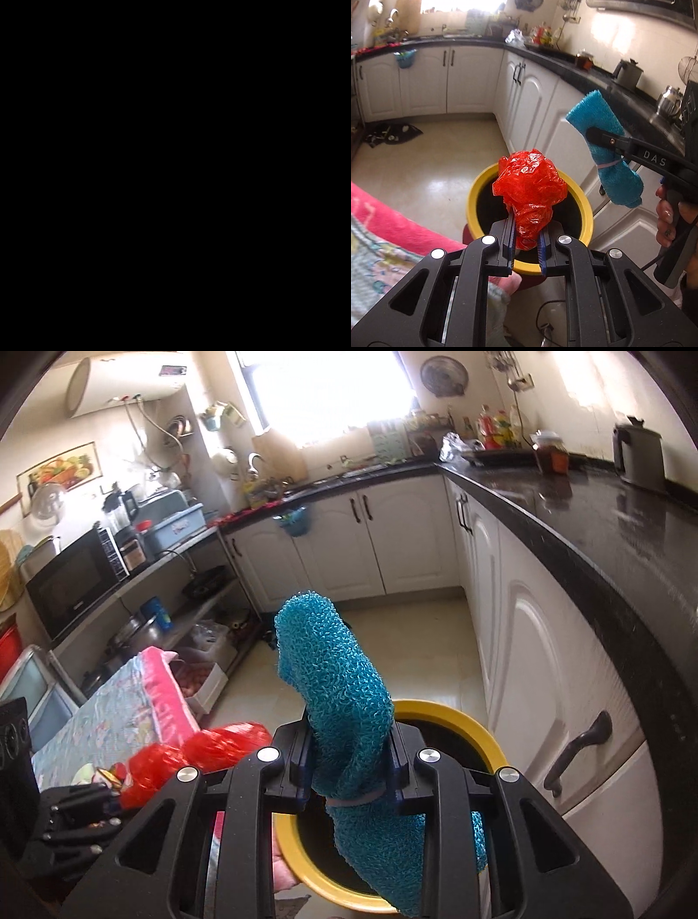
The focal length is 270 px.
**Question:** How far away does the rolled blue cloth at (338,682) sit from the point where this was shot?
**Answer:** 0.090 m

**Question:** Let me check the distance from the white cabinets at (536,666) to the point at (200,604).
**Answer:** 1.519 m

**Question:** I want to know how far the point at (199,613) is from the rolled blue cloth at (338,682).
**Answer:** 1.392 m

